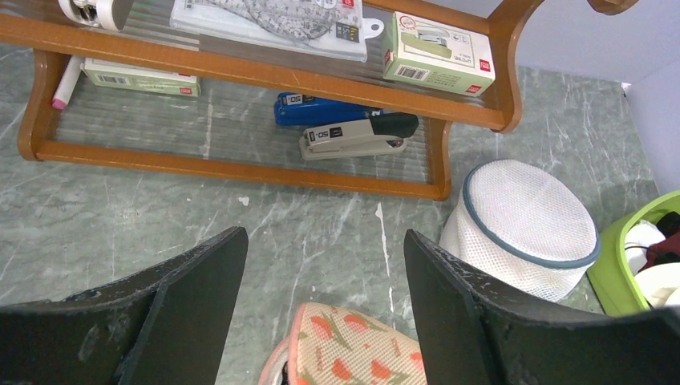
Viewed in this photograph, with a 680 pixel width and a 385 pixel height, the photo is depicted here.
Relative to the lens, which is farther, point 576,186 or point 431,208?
point 576,186

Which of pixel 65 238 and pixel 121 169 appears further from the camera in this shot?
pixel 121 169

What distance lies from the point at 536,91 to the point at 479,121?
1.234ft

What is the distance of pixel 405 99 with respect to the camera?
0.340 meters

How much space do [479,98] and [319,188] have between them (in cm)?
21.2

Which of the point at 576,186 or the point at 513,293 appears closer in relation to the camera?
the point at 513,293

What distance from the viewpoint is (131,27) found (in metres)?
0.277

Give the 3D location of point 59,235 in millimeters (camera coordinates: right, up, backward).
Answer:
(-290, -42, -356)

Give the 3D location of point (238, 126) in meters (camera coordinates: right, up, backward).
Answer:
(-0.130, 0.089, -0.447)

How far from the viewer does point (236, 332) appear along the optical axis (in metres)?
0.378

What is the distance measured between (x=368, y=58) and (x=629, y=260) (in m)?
0.499

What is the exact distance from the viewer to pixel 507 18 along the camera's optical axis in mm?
379

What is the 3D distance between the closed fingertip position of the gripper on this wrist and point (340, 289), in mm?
294

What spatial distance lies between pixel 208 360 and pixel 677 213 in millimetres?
788

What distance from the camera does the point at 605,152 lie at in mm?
653

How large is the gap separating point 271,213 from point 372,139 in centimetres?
15.7

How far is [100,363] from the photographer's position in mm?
61

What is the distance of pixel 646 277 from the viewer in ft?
1.619

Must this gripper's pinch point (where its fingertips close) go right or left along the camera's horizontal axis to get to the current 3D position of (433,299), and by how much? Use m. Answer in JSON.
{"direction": "right", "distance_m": 0.035}

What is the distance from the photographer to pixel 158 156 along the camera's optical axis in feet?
1.283

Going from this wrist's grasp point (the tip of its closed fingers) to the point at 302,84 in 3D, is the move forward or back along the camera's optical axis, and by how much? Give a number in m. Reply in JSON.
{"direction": "forward", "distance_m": 0.160}

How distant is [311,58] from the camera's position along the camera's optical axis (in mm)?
325

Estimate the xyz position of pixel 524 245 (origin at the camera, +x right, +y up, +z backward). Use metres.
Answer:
(0.196, -0.053, -0.363)

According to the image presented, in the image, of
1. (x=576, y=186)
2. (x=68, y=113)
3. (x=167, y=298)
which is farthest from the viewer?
(x=576, y=186)

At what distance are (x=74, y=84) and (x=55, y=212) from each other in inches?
5.68

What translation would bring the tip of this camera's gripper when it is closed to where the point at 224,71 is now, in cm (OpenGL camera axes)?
(-9.0, 12.1, -14.1)

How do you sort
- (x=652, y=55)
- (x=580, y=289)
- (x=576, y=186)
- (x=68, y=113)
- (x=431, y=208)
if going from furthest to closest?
(x=652, y=55) → (x=576, y=186) → (x=580, y=289) → (x=431, y=208) → (x=68, y=113)
